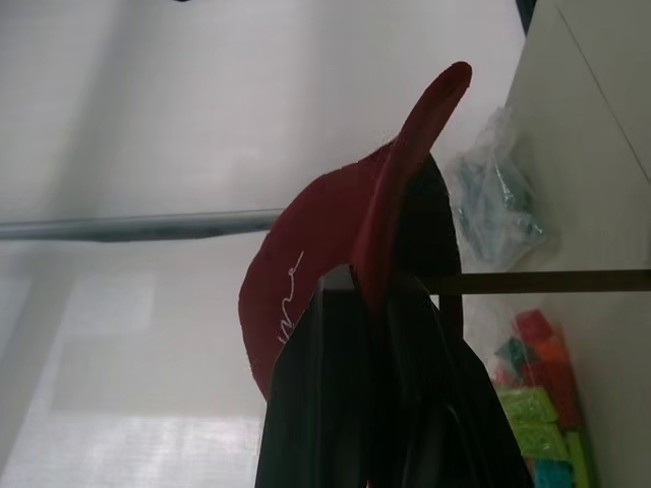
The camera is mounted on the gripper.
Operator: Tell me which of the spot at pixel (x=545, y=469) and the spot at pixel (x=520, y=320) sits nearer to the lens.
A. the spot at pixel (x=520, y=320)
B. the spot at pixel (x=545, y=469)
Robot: B. the spot at pixel (x=545, y=469)
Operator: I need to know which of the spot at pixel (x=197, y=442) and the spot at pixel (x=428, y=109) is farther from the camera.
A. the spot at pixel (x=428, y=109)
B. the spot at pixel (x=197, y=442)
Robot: B. the spot at pixel (x=197, y=442)
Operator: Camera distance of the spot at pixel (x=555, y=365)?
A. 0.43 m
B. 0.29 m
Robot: A. 0.43 m
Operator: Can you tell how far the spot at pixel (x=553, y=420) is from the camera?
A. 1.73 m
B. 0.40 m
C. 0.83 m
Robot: B. 0.40 m
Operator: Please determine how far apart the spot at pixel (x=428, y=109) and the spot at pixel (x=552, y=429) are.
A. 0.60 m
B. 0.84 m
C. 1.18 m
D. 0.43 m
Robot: D. 0.43 m
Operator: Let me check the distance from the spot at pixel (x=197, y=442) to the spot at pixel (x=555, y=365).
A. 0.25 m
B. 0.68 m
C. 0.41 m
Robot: B. 0.68 m
